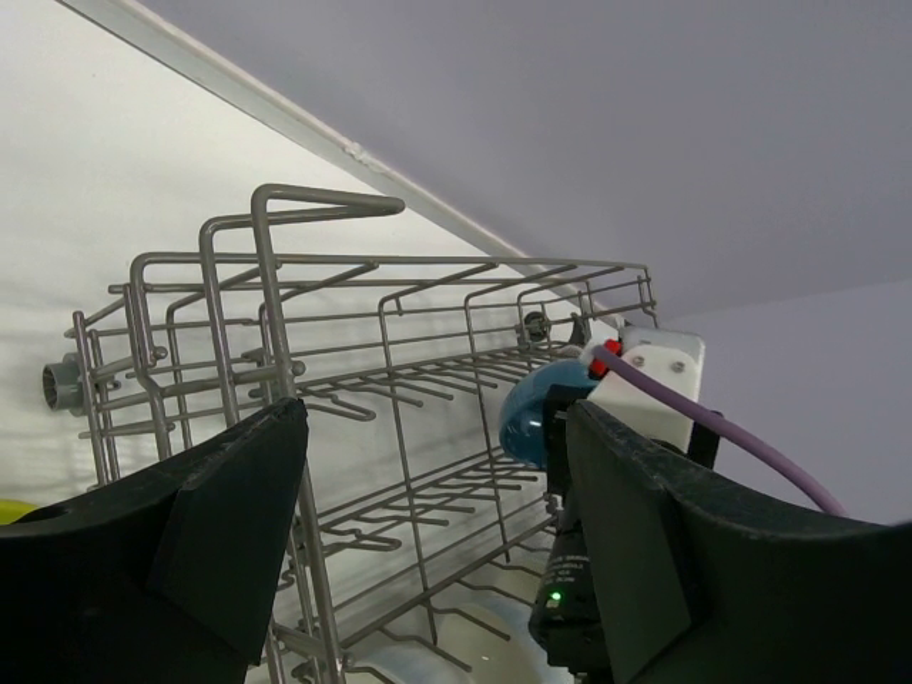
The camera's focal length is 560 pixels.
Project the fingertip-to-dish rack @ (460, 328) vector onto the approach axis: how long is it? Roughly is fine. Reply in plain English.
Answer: About 30cm.
